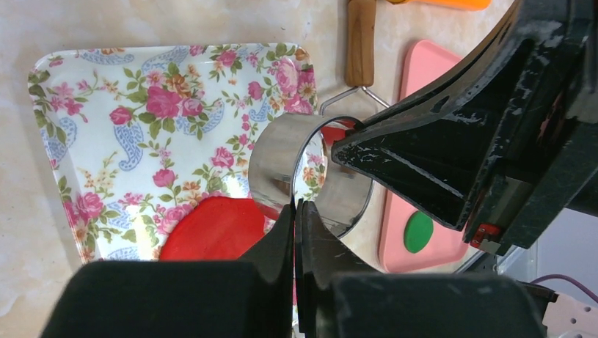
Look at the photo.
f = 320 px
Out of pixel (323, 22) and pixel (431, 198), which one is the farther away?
pixel (323, 22)
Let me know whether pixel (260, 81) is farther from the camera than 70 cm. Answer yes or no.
no
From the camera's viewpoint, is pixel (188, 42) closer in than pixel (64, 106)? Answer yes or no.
no
